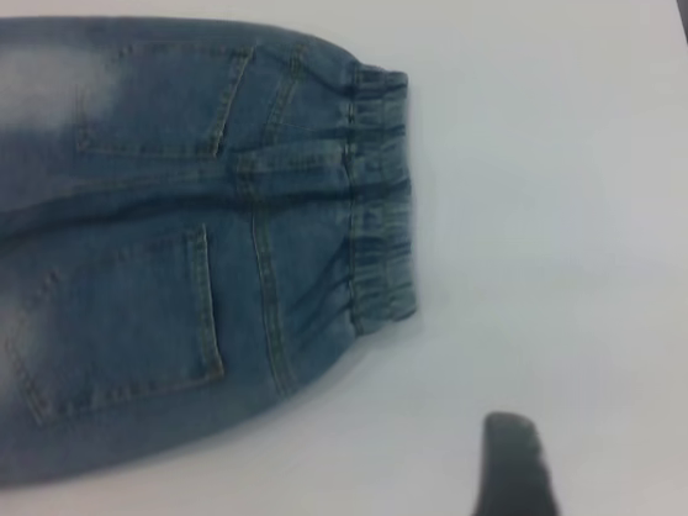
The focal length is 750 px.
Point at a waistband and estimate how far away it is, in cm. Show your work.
Position in the image: (380, 195)
Edges: (352, 200), (410, 198)
Size in pixels = √((410 − 352)² + (200 − 198)²) = 58 px
True size ≈ 3.9 cm
Distance from the camera = focal length × true size ÷ size in pixels = 750 × 3.9 ÷ 58 = 50.4 cm
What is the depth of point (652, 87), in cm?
54.6
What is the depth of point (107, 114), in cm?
56.8
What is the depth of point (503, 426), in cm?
42.9
